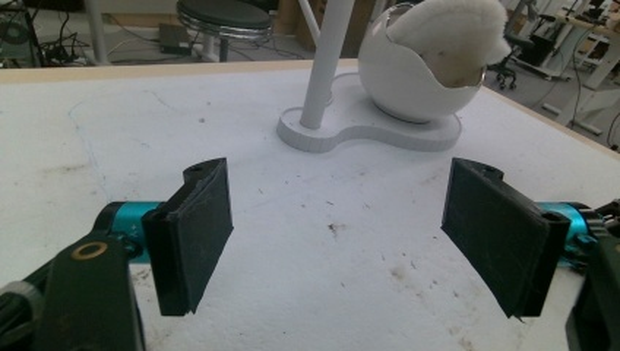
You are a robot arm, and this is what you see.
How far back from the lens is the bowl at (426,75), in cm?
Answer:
about 29.6 cm
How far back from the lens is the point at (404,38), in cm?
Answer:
about 29.8 cm
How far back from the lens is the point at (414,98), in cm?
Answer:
about 31.7 cm
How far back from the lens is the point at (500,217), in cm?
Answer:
about 8.0 cm
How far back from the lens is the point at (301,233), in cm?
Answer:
about 21.2 cm
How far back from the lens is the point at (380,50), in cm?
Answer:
about 31.2 cm
